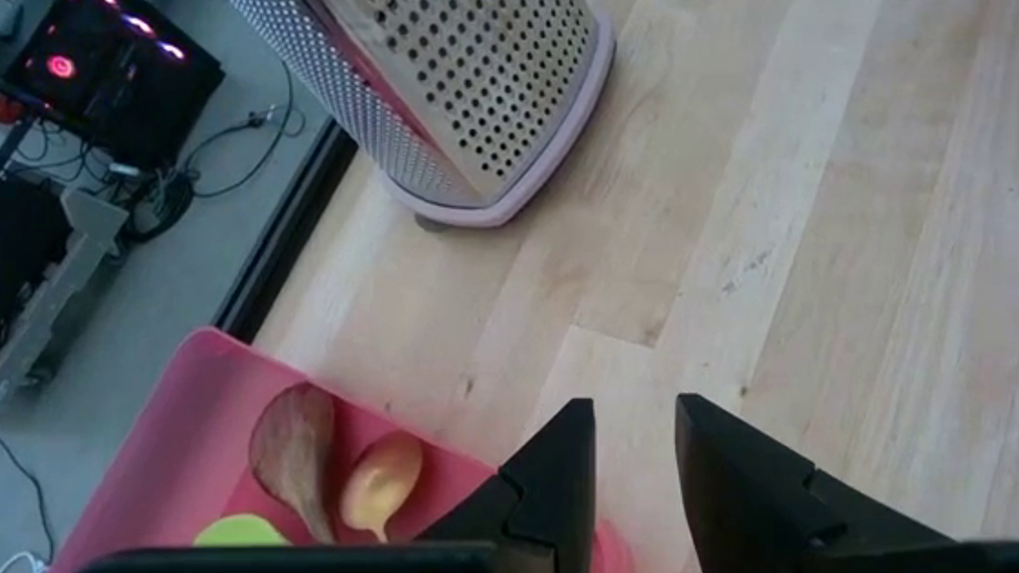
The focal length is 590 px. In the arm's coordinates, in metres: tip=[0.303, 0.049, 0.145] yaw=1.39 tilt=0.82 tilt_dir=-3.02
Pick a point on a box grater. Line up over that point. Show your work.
Box grater: pixel (443, 90)
Spot straight below the gripper: (716, 506)
Gap right in the picture ≈ -0.095 m
Gap up in the picture ≈ 0.173 m
Picture right, in the arm's axes = (cos(yaw), sin(yaw)) = (cos(1.39), sin(1.39)) = (0.180, 0.984)
Picture up, in the arm's axes = (-sin(yaw), cos(yaw)) = (-0.984, 0.180)
Move = gap right × picture right + gap up × picture up = -0.095 × (0.180, 0.984) + 0.173 × (-0.984, 0.180) = (-0.187, -0.062) m
Target = tip + move = (0.303, 0.049) + (-0.187, -0.062) = (0.116, -0.013) m
Distance to move = √((-0.187)² + (-0.062)²) = 0.197 m
Lined up to begin with (within 0.02 m)? 0.197 ≥ 0.02, so no
